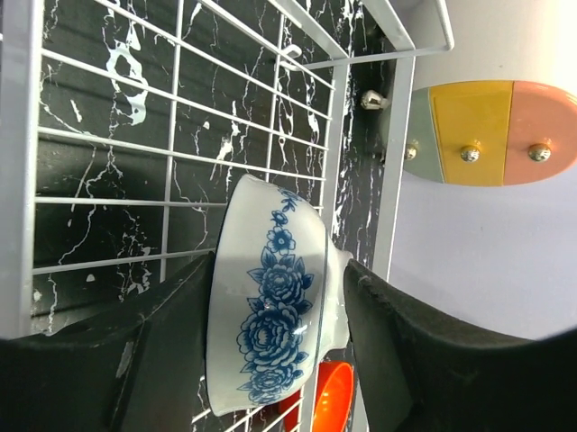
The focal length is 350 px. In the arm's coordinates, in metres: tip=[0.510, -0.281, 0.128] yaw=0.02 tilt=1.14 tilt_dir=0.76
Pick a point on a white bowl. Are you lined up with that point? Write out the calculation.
White bowl: at (277, 315)
Spot straight below the gripper: (277, 263)
Error right in the image ≈ -0.015 m
Error up in the image ≈ -0.015 m
Image right, in the arm's axes = (cos(yaw), sin(yaw)) = (cos(0.02), sin(0.02)) = (1.000, 0.020)
Image up, in the arm's axes = (-sin(yaw), cos(yaw)) = (-0.020, 1.000)
Move = error right × image right + error up × image up = -0.015 × (1.000, 0.020) + (-0.015) × (-0.020, 1.000) = (-0.015, -0.015) m
Target = tip + move = (0.510, -0.281) + (-0.015, -0.015) = (0.495, -0.296) m
Distance to move = √((-0.015)² + (-0.015)²) = 0.021 m
Lined up (within 0.02 m)? 0.021 ≥ 0.02, so no
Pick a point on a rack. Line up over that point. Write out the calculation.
Rack: at (22, 20)
Spot straight below the gripper: (277, 263)
Error right in the image ≈ -0.084 m
Error up in the image ≈ 0.073 m
Image right, in the arm's axes = (cos(yaw), sin(yaw)) = (cos(0.02), sin(0.02)) = (1.000, 0.020)
Image up, in the arm's axes = (-sin(yaw), cos(yaw)) = (-0.020, 1.000)
Move = error right × image right + error up × image up = -0.084 × (1.000, 0.020) + 0.073 × (-0.020, 1.000) = (-0.085, 0.071) m
Target = tip + move = (0.510, -0.281) + (-0.085, 0.071) = (0.425, -0.210) m
Distance to move = √((-0.085)² + 0.071²) = 0.111 m
Lined up to begin with (within 0.02 m)? 0.111 ≥ 0.02, so no
